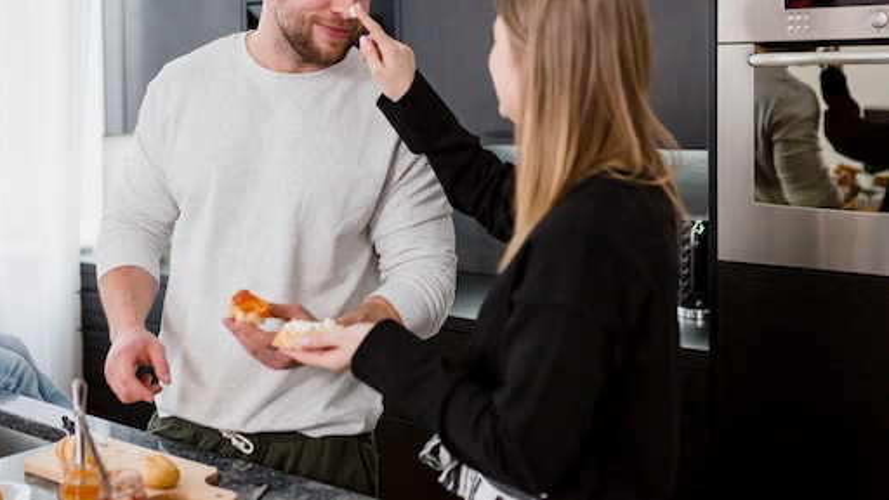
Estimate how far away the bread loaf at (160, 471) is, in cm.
148.9
